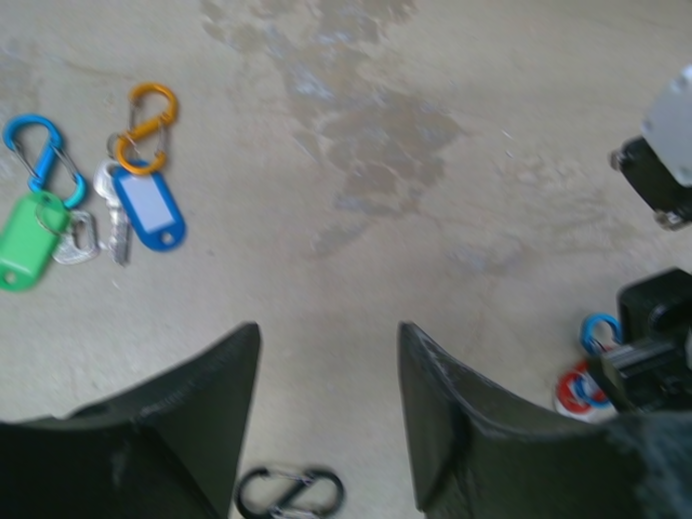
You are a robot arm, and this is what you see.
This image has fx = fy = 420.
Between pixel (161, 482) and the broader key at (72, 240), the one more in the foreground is pixel (161, 482).
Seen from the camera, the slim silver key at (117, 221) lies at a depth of 8.1 inches.
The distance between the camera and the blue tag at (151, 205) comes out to 8.1 inches.
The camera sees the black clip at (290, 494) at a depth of 7.8 inches.
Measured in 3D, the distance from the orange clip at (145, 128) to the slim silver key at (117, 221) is 1.9 inches.
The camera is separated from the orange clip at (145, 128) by 8.3 inches.
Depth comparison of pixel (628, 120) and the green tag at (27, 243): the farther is pixel (628, 120).
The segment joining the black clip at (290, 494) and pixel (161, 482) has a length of 5.8 inches.
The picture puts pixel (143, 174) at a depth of 8.2 inches.
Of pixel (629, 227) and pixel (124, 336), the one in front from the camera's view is pixel (124, 336).
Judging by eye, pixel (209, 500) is 3.6 inches from the camera.
